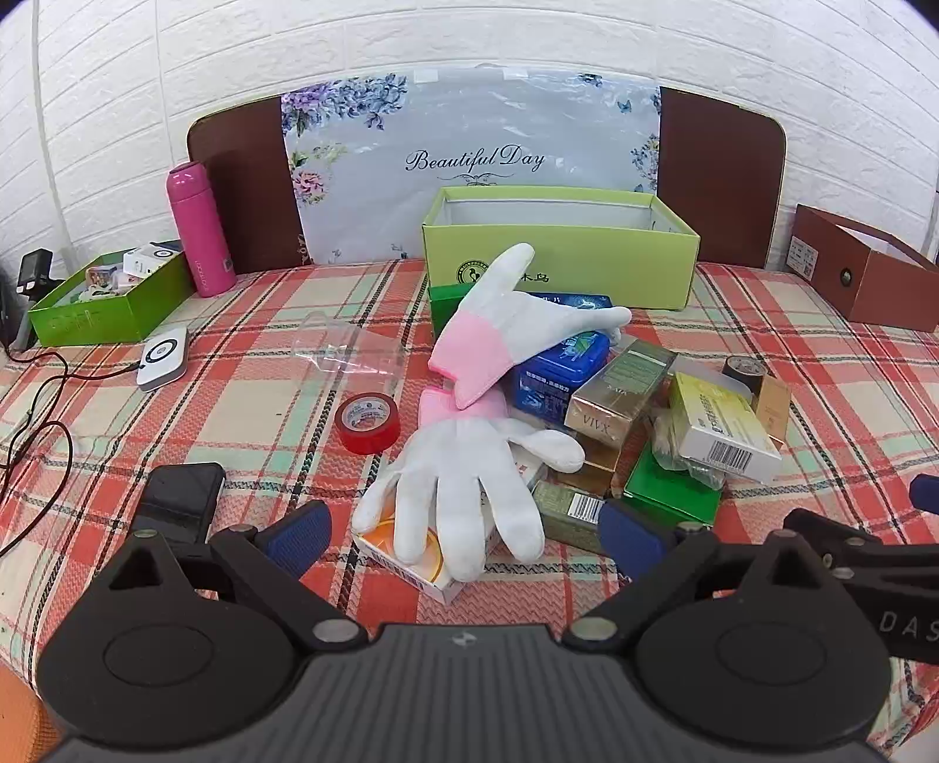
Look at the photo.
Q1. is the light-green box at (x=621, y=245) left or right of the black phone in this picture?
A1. right

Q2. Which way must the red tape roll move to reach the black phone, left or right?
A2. left

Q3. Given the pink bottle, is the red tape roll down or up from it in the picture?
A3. down

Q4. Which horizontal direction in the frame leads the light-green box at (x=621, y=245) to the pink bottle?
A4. left

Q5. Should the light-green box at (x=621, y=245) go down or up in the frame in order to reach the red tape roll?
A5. down

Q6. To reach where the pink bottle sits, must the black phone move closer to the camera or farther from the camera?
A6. farther

